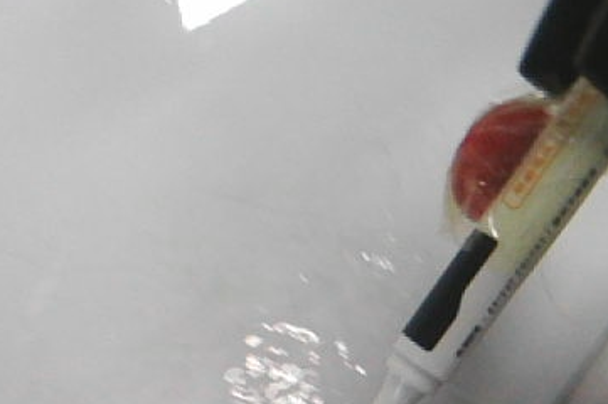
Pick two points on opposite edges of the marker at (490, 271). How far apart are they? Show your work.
Physical size ≈ 1.4 cm
Edges: (459, 250), (516, 289)
Apparent size = sqrt((516 - 459)^2 + (289 - 250)^2) = 69 px
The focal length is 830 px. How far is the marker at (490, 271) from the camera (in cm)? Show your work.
Depth = focal length * physical size / apparent size = 830 * 1.4 / 69 = 16.8 cm
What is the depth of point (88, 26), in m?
0.30
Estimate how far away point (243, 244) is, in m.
0.28
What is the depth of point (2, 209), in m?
0.25
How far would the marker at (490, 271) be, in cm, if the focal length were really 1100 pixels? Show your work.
Depth = focal length * physical size / apparent size = 1100 * 1.4 / 69 = 22.3 cm
